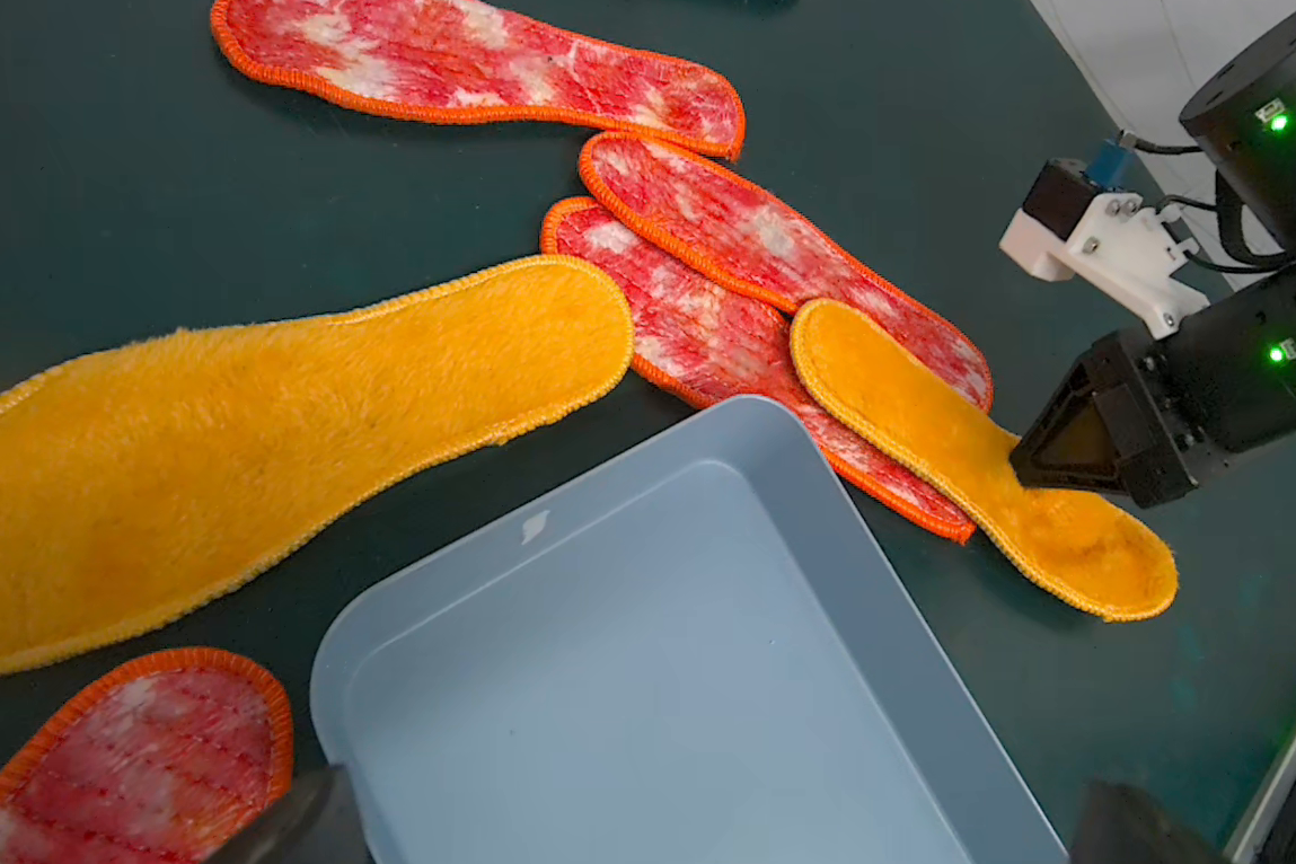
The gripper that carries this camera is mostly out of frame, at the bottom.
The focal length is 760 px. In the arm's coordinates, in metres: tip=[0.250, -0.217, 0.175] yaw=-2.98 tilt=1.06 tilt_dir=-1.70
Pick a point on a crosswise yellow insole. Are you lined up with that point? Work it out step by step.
Crosswise yellow insole: pixel (105, 500)
Going straight down, the gripper lands at: (473, 846)
Offset right in the picture ≈ -0.115 m
Offset up in the picture ≈ 0.080 m
Picture right, in the arm's axes = (cos(yaw), sin(yaw)) = (cos(-2.98), sin(-2.98)) = (-0.987, -0.161)
Picture up, in the arm's axes = (-sin(yaw), cos(yaw)) = (0.161, -0.987)
Move = offset right * picture right + offset up * picture up = -0.115 * (-0.987, -0.161) + 0.080 * (0.161, -0.987) = (0.126, -0.060) m
Goal = tip + move = (0.250, -0.217) + (0.126, -0.060) = (0.376, -0.277) m
Distance to move = sqrt(0.126^2 + (-0.060)^2) = 0.140 m
Lined up (within 0.02 m)? 0.140 >= 0.02, so no
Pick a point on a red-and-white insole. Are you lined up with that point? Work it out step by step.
Red-and-white insole: pixel (684, 200)
Going straight down, the gripper lands at: (473, 846)
Offset right in the picture ≈ 0.057 m
Offset up in the picture ≈ 0.248 m
Picture right, in the arm's axes = (cos(yaw), sin(yaw)) = (cos(-2.98), sin(-2.98)) = (-0.987, -0.161)
Picture up, in the arm's axes = (-sin(yaw), cos(yaw)) = (0.161, -0.987)
Move = offset right * picture right + offset up * picture up = 0.057 * (-0.987, -0.161) + 0.248 * (0.161, -0.987) = (-0.016, -0.254) m
Goal = tip + move = (0.250, -0.217) + (-0.016, -0.254) = (0.234, -0.471) m
Distance to move = sqrt((-0.016)^2 + (-0.254)^2) = 0.255 m
Lined up (within 0.02 m)? 0.255 >= 0.02, so no
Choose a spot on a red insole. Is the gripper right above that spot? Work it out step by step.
Red insole: pixel (398, 49)
Going straight down, the gripper lands at: (473, 846)
Offset right in the picture ≈ -0.075 m
Offset up in the picture ≈ 0.280 m
Picture right, in the arm's axes = (cos(yaw), sin(yaw)) = (cos(-2.98), sin(-2.98)) = (-0.987, -0.161)
Picture up, in the arm's axes = (-sin(yaw), cos(yaw)) = (0.161, -0.987)
Move = offset right * picture right + offset up * picture up = -0.075 * (-0.987, -0.161) + 0.280 * (0.161, -0.987) = (0.119, -0.264) m
Goal = tip + move = (0.250, -0.217) + (0.119, -0.264) = (0.369, -0.481) m
Distance to move = sqrt(0.119^2 + (-0.264)^2) = 0.290 m
Lined up (within 0.02 m)? 0.290 >= 0.02, so no
